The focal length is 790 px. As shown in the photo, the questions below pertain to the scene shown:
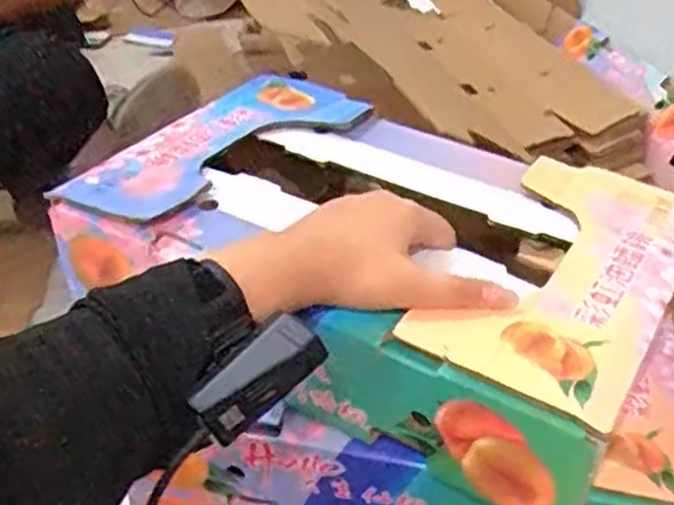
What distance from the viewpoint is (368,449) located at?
19.95 inches

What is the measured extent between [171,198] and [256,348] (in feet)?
0.618

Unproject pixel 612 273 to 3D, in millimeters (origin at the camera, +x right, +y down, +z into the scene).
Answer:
(174, 13, 486)

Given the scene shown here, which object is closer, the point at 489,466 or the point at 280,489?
the point at 489,466

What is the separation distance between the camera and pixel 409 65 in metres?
1.272

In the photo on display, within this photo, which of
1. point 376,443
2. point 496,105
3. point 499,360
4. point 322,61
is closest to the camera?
point 499,360

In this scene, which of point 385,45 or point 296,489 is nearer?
point 296,489

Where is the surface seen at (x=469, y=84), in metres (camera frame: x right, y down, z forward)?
(0.210, -0.265, 1.238)

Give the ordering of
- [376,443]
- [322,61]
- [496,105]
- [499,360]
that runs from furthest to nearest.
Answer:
[322,61], [496,105], [376,443], [499,360]

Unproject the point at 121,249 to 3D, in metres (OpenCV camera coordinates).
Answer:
(-0.141, -0.002, 0.527)

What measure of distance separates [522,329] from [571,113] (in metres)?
0.821

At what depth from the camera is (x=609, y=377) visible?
41.3 centimetres

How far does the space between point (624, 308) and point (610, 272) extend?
0.034m

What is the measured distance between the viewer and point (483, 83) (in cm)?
124.8

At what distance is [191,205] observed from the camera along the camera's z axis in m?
0.545

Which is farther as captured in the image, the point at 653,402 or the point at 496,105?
the point at 496,105

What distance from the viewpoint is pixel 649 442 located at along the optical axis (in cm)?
50.3

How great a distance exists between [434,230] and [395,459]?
14.9 cm

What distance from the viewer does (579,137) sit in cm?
113.9

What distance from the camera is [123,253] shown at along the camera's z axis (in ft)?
1.736

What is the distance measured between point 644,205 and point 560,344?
170mm

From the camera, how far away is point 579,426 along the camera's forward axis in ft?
1.301

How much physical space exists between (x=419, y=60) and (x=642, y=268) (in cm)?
86.5
